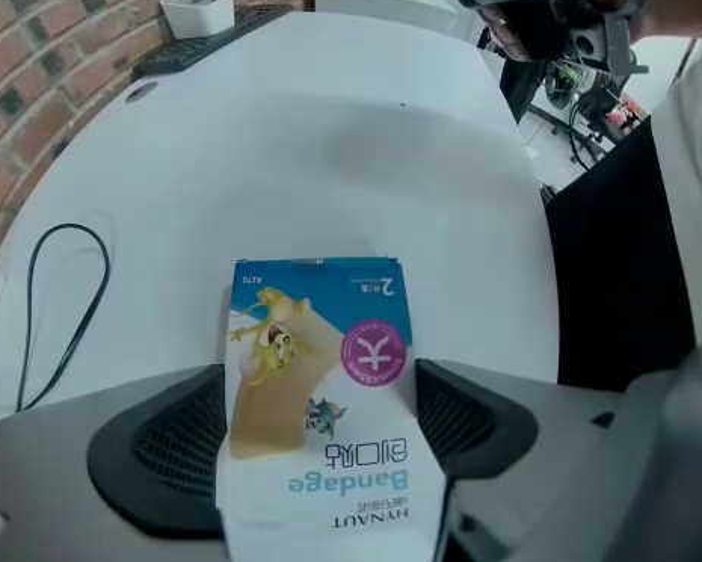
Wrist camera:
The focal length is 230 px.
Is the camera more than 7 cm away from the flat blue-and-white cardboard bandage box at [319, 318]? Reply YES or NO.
YES
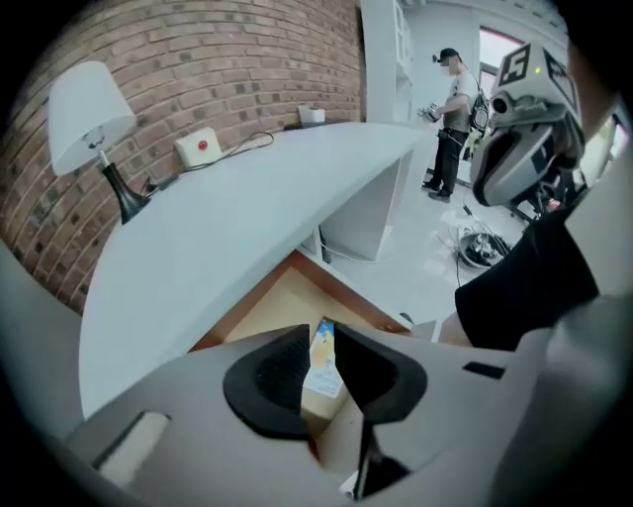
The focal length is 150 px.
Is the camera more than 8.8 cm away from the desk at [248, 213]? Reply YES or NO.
YES
